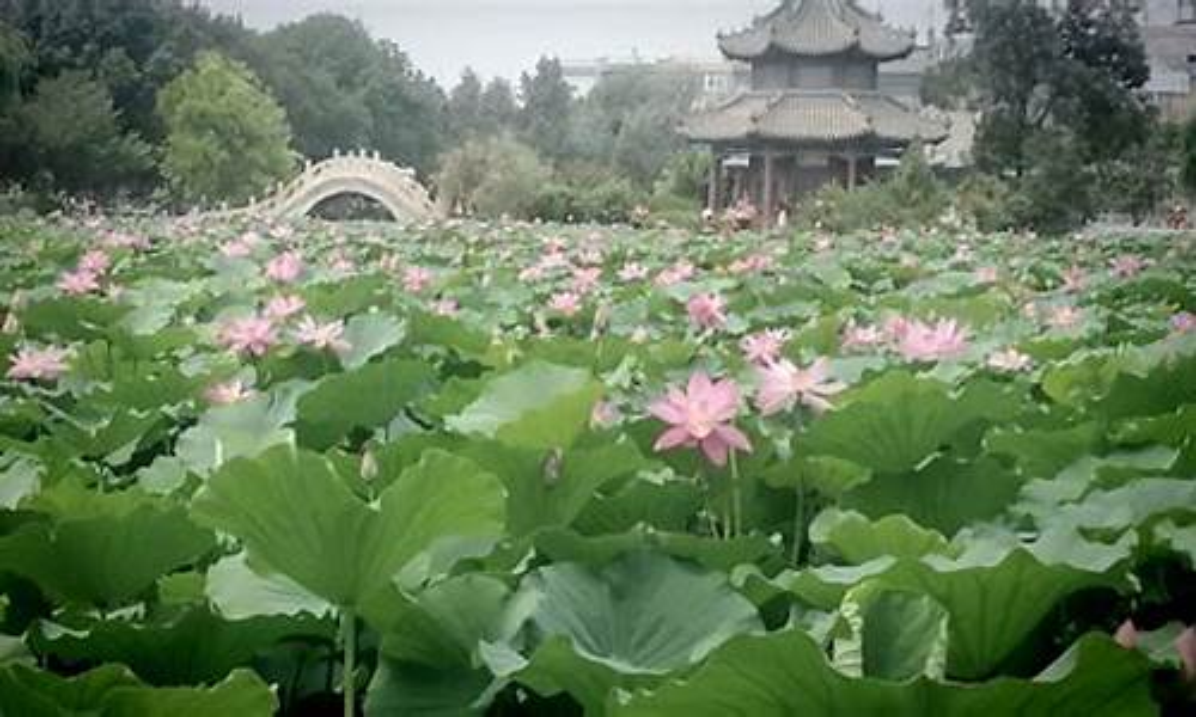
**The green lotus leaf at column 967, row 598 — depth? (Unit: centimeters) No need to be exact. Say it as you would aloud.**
four hundred fifty-five centimetres

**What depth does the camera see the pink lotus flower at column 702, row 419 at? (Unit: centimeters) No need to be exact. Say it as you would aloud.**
four hundred sixty-six centimetres

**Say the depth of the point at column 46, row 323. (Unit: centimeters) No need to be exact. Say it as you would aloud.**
five hundred twenty-two centimetres

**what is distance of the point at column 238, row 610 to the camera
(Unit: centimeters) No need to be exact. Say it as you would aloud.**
four hundred fifty-seven centimetres

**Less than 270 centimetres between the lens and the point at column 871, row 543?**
no

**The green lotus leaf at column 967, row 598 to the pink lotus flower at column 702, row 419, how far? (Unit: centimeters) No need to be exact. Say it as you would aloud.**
sixty-one centimetres

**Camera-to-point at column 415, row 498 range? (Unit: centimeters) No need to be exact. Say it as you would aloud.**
four hundred fifty-seven centimetres

